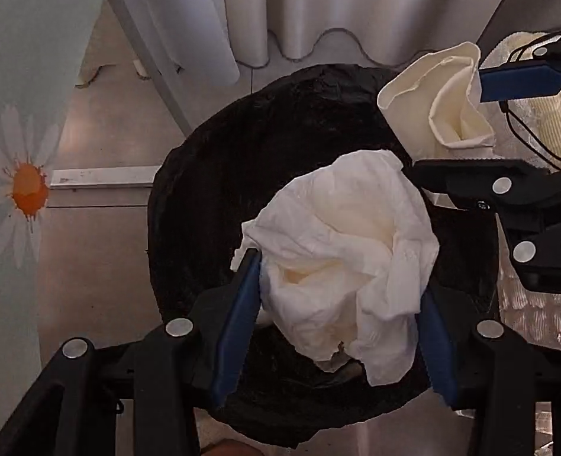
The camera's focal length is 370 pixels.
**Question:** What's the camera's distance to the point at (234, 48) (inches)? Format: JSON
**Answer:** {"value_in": 31.0}

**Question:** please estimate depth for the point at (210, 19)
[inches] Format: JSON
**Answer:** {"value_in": 14.0}

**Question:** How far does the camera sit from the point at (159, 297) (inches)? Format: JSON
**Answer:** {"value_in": 8.8}

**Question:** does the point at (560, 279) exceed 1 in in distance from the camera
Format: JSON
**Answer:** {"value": true}

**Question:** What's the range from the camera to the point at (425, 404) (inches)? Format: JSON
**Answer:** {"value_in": 24.1}

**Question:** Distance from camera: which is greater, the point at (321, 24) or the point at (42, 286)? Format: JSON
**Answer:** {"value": "point at (321, 24)"}

